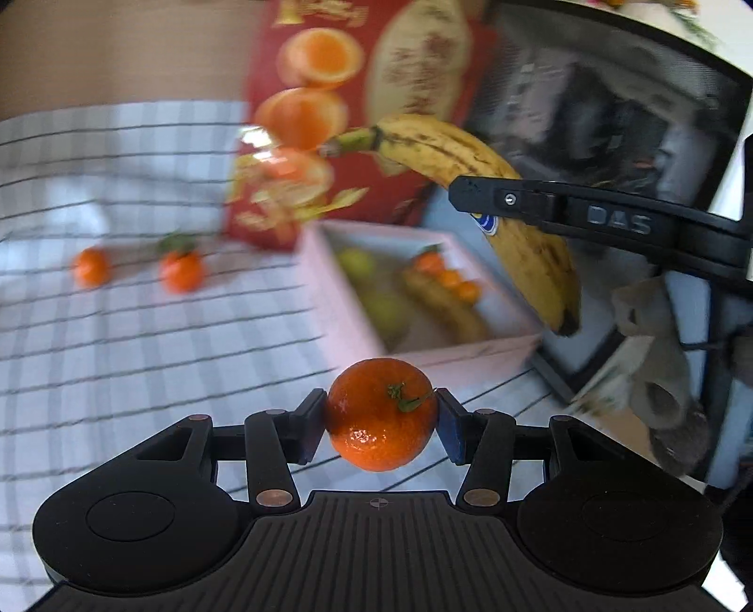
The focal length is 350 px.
Query: Should the photographer's focus distance for the mandarin @ (380, 414) be set nearer or farther compared with that for the dark screen @ (612, 117)?
Result: nearer
Query: If a person described the mandarin @ (380, 414) as being to the left of the dark screen @ (612, 117) here, did they get it right?
Result: yes
